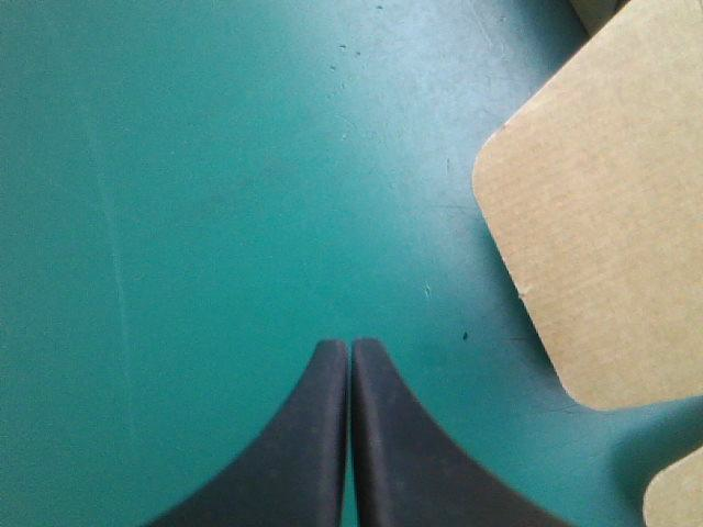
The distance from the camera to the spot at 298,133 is 0.316 m.
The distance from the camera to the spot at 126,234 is 0.341 m.
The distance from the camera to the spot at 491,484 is 0.067 m.
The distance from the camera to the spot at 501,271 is 0.282 m.
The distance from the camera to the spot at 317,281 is 0.307 m.
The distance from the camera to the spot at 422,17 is 0.302 m.
